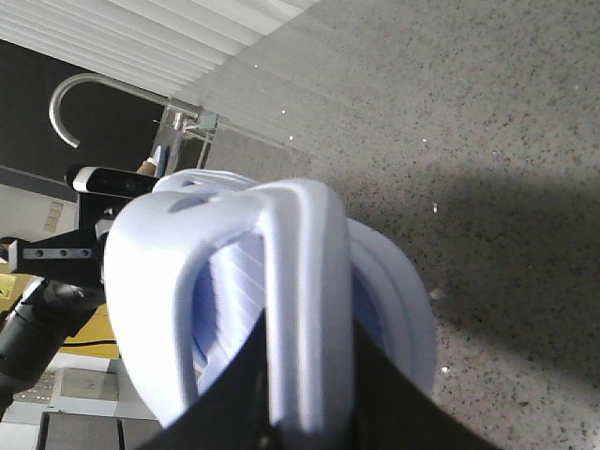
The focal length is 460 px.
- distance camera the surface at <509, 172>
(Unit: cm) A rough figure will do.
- 31 cm from the camera.
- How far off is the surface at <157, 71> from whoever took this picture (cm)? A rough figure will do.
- Estimated at 149 cm.
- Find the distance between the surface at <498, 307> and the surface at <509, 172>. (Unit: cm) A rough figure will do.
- It's about 9 cm.
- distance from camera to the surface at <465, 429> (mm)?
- 61 mm or so.
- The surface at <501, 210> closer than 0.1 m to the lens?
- nope
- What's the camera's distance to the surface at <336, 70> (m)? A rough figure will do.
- Maybe 0.61 m.
